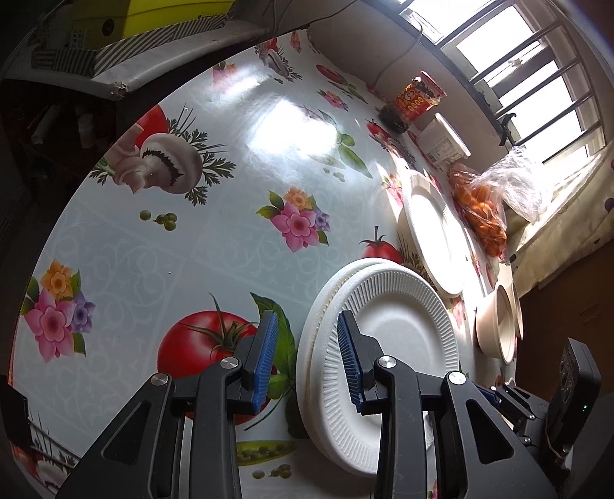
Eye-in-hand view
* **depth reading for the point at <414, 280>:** 19 centimeters
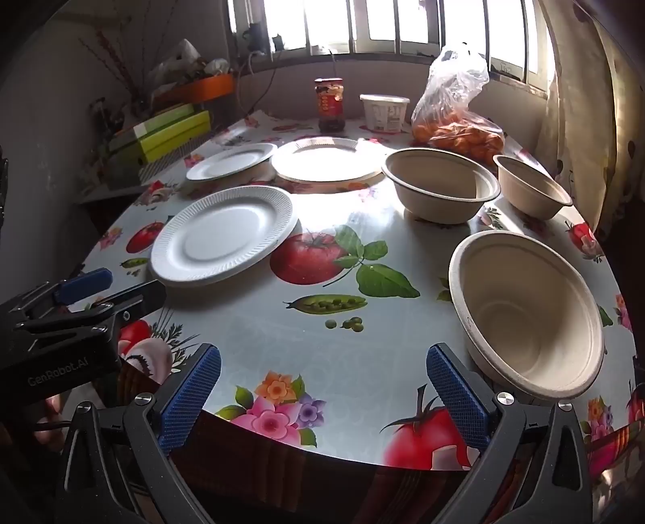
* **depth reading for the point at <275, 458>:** 11 centimeters
